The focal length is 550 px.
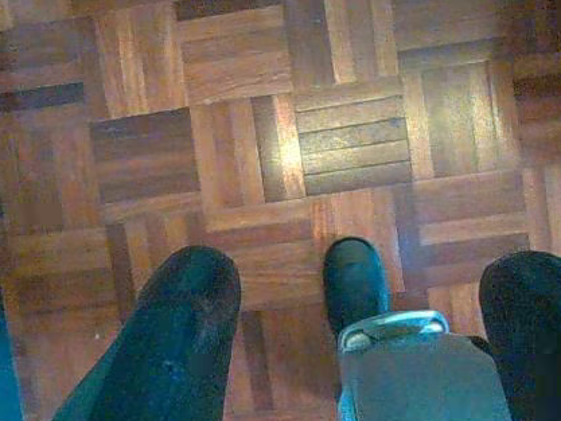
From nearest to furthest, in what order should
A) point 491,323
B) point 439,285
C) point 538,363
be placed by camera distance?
point 538,363 → point 491,323 → point 439,285

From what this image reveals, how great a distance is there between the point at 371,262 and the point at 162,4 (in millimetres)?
388

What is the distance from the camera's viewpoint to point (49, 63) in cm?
68.2

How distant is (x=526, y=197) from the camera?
0.61 metres

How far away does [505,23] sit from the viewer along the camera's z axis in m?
0.62

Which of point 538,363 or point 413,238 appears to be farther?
point 413,238

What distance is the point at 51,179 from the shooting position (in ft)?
2.23

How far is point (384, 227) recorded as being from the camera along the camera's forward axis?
634 millimetres

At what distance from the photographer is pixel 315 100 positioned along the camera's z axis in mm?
644

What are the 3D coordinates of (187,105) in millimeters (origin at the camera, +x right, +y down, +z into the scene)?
(-108, -122, 662)

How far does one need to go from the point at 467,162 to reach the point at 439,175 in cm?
3.6

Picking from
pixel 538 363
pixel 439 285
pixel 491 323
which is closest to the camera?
pixel 538 363

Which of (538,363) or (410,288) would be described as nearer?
(538,363)

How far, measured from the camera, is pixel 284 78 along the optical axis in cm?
64.8

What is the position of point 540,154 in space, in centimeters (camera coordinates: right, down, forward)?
(30.1, -6.5, 61.3)

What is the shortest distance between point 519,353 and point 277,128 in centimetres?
57.7

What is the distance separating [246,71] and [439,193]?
265mm

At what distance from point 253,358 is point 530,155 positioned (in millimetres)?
404

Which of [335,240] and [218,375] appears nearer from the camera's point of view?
[218,375]

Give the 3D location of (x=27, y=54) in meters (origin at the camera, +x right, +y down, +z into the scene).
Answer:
(-0.299, -0.184, 0.686)

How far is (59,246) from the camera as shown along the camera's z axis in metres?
0.68

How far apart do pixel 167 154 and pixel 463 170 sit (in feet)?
1.14

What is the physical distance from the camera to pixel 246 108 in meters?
0.65
